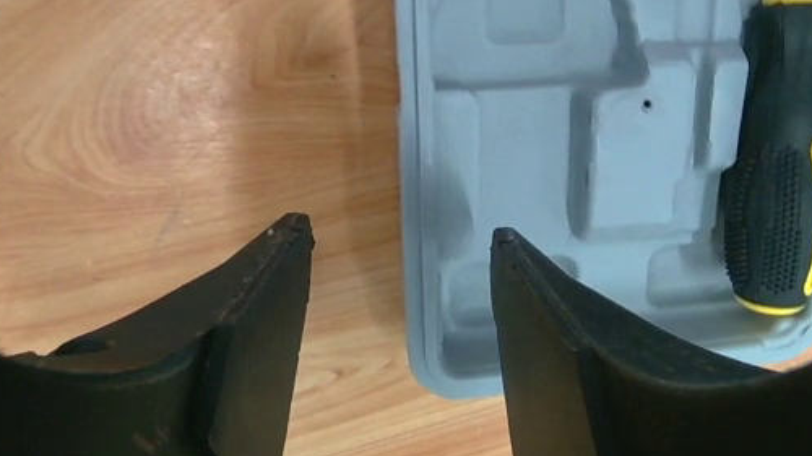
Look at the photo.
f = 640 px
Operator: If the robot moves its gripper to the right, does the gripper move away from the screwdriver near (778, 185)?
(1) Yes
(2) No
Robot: 2
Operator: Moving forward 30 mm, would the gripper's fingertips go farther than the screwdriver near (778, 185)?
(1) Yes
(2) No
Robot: 1
